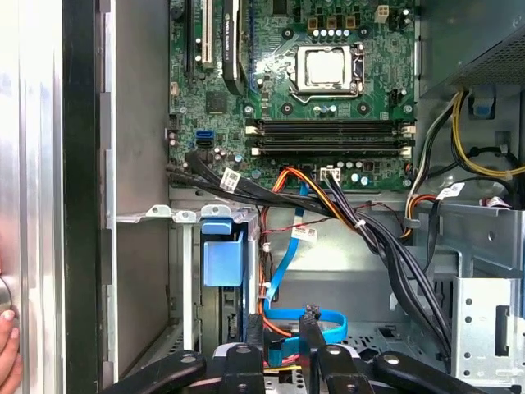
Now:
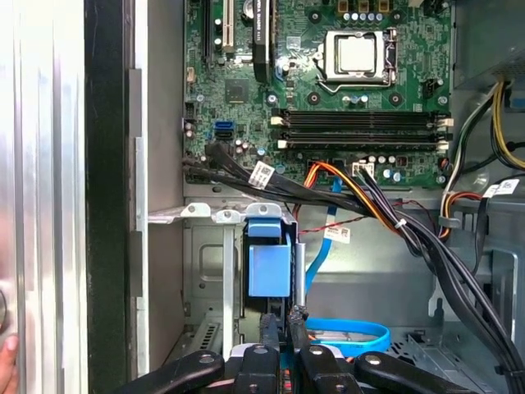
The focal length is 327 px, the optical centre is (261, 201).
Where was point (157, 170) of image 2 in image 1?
[139, 176]
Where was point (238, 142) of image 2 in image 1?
[216, 150]
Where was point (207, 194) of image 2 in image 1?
[190, 197]
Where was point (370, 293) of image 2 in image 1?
[343, 290]
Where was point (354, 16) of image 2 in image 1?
[323, 32]
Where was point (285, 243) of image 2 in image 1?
[236, 240]
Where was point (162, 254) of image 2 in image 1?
[145, 252]
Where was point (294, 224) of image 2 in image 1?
[245, 223]
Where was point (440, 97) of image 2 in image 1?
[406, 106]
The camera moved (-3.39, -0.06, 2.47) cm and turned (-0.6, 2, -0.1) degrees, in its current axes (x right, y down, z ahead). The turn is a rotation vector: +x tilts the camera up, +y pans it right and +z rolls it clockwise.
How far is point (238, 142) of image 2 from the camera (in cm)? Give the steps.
In image 1: (216, 150)
Lens distortion: small
Without the rotation = (216, 150) rotated by (0.6, -2, 0.1) degrees = (204, 146)
Parallax in x = 204 − 238 = -34 px
Pixels from centre = 204 − 261 = -57 px
Depth = (focal length × move right − pixels from centre × move ahead) / parallax = (327 × (-3.39) − (-57) × 2.47) / (-34) = (-1108.53 − (-140.79)) / (-34) = -967.74 / (-34) = 28.5 cm
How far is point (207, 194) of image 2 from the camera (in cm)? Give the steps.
In image 1: (190, 197)
Lens distortion: small
Without the rotation = (190, 197) rotated by (0.6, -2, 0.1) degrees = (178, 193)
Parallax in x = 178 − 207 = -29 px
Pixels from centre = 178 − 261 = -83 px
Depth = (focal length × move right − pixels from centre × move ahead) / parallax = (327 × (-3.39) − (-83) × 2.47) / (-29) = (-1108.53 − (-205.01)) / (-29) = -903.52 / (-29) = 31.2 cm
